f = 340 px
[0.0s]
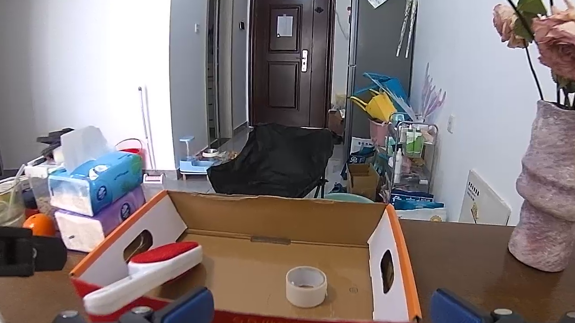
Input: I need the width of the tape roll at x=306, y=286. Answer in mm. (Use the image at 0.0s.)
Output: 45
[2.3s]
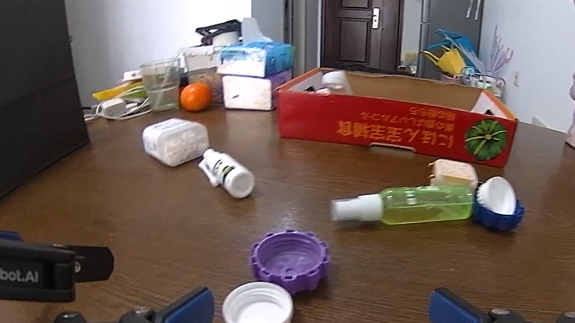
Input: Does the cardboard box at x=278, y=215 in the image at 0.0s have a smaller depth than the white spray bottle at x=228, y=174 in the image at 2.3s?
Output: No
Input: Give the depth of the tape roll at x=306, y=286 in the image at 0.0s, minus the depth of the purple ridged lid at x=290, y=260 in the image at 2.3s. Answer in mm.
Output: 150
